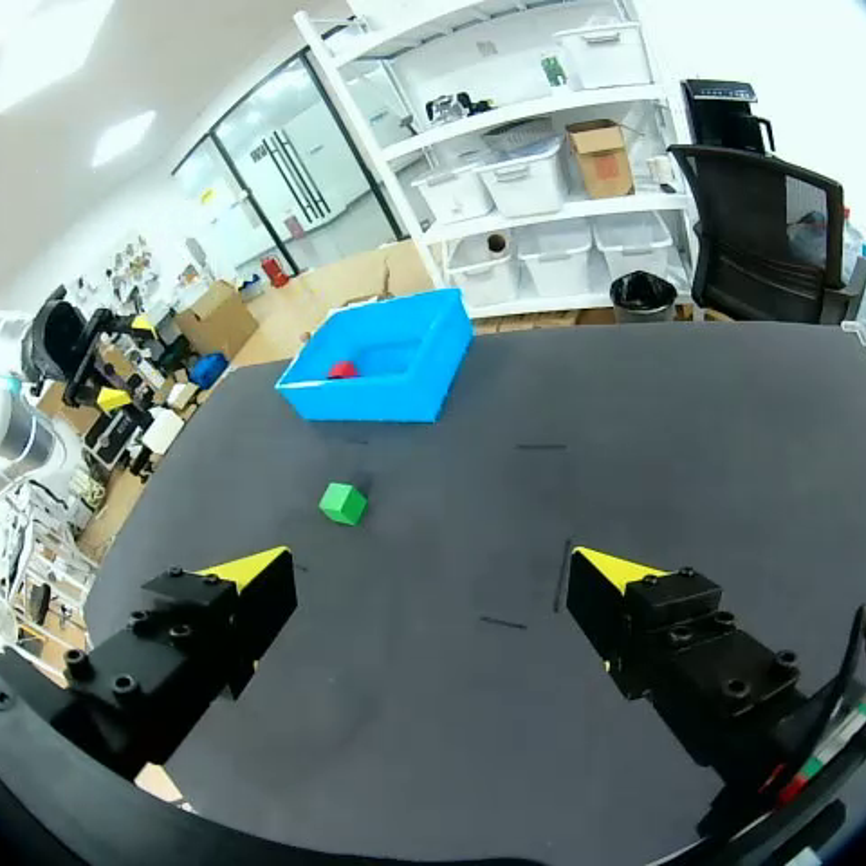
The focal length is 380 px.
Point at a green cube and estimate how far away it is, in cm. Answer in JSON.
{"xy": [343, 504], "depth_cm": 34.7}
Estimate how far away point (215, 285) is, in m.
3.062
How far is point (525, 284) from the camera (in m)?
1.569
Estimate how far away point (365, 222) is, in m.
3.341
